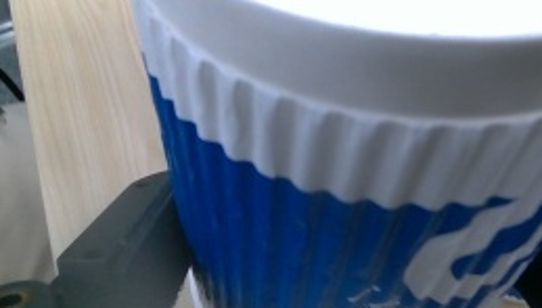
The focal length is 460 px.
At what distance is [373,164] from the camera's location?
46mm

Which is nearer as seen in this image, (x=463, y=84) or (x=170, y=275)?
(x=463, y=84)

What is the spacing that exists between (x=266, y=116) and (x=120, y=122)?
0.926 ft

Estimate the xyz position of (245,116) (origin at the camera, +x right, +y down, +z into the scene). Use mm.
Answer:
(-3, -4, 48)

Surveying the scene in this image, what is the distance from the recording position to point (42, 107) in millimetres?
327

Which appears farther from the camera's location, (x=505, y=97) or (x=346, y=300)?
(x=346, y=300)

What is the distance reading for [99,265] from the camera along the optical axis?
0.214 feet

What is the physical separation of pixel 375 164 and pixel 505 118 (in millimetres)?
13

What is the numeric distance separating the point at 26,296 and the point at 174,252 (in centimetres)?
2.5

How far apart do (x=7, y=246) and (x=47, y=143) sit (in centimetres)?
14.2

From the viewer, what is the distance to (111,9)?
369 millimetres

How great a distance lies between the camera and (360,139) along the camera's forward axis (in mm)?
44

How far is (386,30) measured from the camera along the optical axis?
0.122 ft

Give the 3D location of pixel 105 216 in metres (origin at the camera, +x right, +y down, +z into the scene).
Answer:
(-0.027, 0.010, 0.076)

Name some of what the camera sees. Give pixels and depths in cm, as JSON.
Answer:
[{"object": "blue-and-white ribbed paper cup", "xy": [363, 233], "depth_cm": 5.3}]

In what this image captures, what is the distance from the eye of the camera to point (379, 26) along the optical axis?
38mm

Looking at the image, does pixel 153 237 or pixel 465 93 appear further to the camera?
pixel 153 237

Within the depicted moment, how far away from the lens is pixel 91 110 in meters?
0.32
